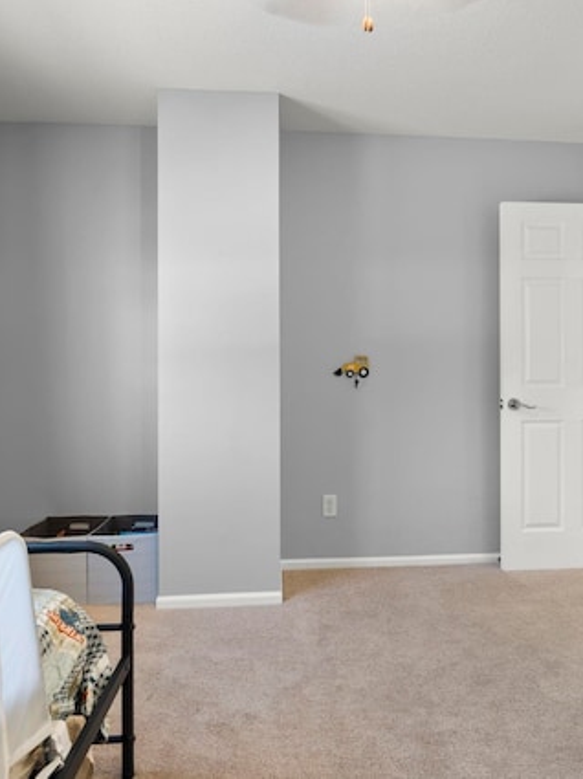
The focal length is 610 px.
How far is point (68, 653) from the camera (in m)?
1.376
